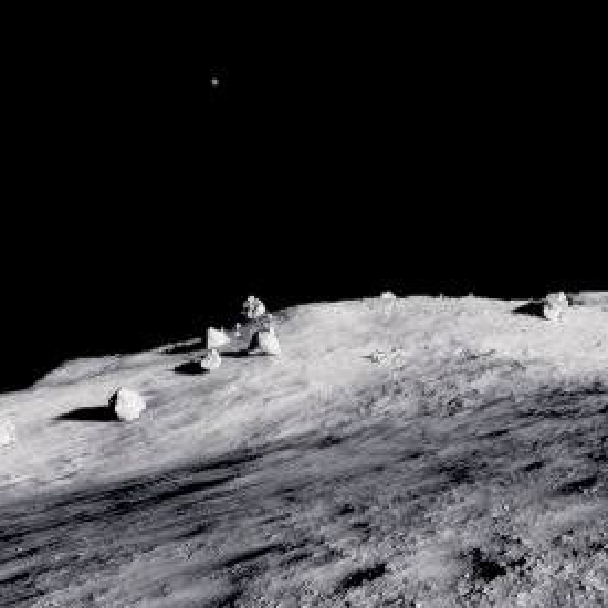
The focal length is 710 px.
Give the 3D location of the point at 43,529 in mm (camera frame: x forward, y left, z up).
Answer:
(14125, 5238, -4605)

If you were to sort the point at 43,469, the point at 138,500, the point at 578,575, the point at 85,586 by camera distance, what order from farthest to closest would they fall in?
1. the point at 43,469
2. the point at 138,500
3. the point at 85,586
4. the point at 578,575

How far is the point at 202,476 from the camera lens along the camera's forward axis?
893 inches

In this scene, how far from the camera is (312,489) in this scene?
12.6 metres

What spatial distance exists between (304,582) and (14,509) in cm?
2044

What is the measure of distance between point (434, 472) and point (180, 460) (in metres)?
25.5

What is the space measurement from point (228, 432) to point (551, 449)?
30.8m

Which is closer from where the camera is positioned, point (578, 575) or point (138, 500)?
point (578, 575)

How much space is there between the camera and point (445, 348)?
6373 cm

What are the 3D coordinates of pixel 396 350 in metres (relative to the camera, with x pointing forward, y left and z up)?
(63.65, -8.44, -4.53)

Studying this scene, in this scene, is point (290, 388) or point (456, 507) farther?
point (290, 388)

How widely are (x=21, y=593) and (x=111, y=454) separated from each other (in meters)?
34.7

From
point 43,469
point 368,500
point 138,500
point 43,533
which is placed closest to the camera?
point 368,500

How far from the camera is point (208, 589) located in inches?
235

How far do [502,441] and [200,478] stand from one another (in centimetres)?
1010

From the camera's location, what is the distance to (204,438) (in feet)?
134

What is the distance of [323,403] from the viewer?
4509cm

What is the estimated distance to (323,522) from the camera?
8.53 meters

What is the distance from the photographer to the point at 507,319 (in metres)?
76.9

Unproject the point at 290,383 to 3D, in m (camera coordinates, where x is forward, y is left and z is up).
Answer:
(53.41, 0.92, -6.30)

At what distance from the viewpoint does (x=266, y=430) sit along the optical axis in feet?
131

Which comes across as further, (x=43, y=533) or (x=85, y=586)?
(x=43, y=533)

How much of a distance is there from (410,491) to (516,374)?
35843 millimetres
